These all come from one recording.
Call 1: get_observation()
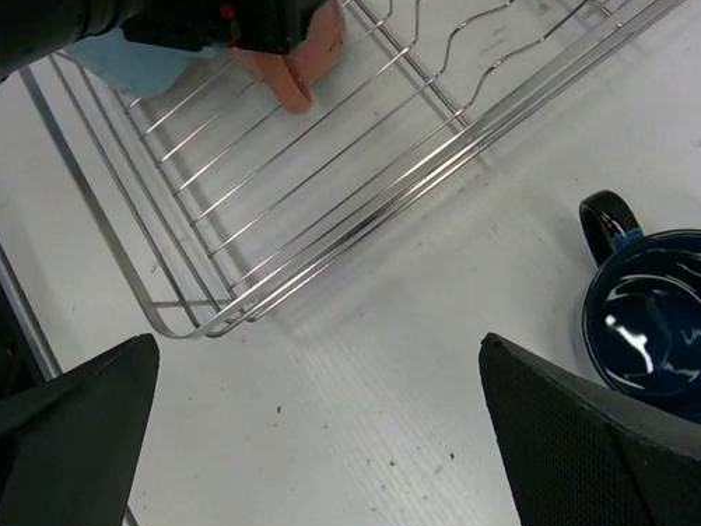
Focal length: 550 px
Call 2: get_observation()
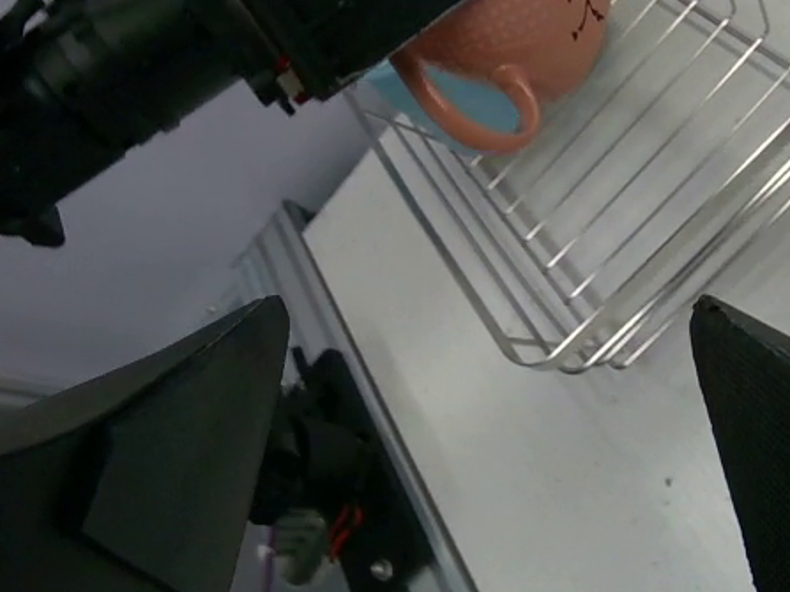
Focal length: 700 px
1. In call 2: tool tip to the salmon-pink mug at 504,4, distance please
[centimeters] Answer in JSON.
{"estimate_cm": 17.0}
